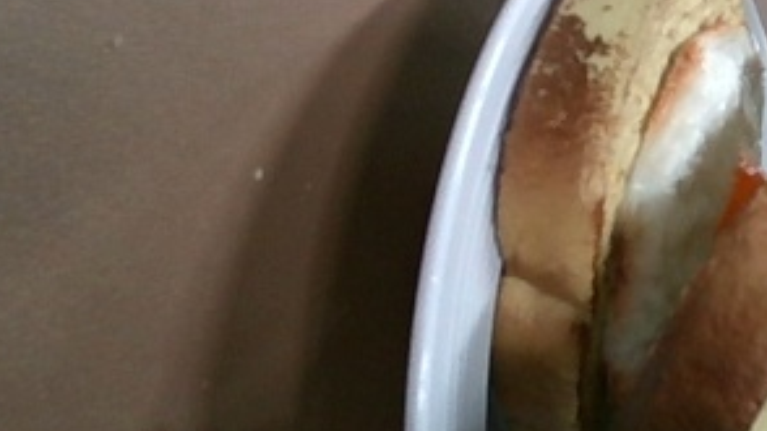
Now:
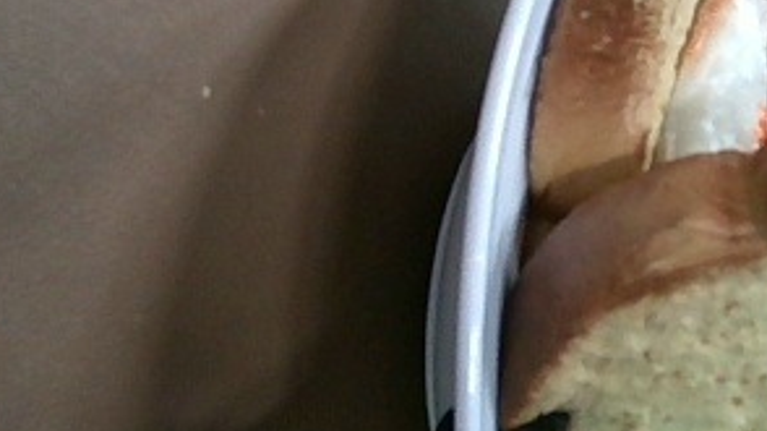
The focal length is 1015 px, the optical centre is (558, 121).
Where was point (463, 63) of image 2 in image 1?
hidden
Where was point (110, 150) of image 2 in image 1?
[179, 233]
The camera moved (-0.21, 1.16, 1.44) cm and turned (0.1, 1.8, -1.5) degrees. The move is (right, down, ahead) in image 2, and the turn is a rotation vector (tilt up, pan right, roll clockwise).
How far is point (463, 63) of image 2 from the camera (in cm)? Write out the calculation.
Match in image 1: hidden, so can't triangulate
Estimated depth ≈ 21.5 cm
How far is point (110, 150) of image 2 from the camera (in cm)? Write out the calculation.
Match in image 1: (179, 233)
Lens distortion: small
Corrected for the turn = (179, 233) rotated by (-0.1, -1.8, 1.5) degrees = (139, 226)
Parallax in y = 226 − 150 = 76 px
Pixels from centre = 226 − 121 = 105 px
Depth = (focal length × move down − pixels from centre × move ahead) ÷ parallax = (1015 × 1.16 − 105 × 1.44) ÷ 76 = (1177.4 − 151.2) ÷ 76 = 1026.2 ÷ 76 = 13.5 cm
